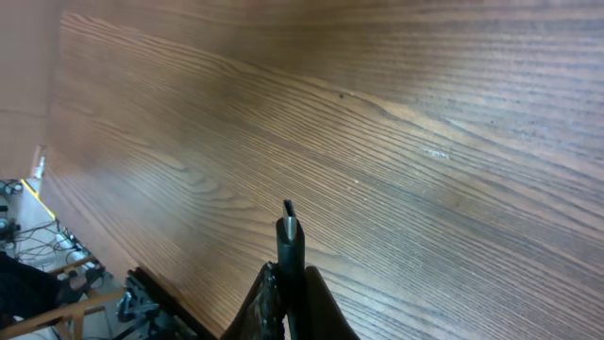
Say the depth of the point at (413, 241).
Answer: 28.4 cm
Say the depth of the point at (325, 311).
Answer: 6.4 cm
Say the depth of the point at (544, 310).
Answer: 23.6 cm
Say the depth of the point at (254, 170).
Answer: 37.6 cm
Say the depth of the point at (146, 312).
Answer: 45.0 cm
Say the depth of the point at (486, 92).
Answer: 25.0 cm
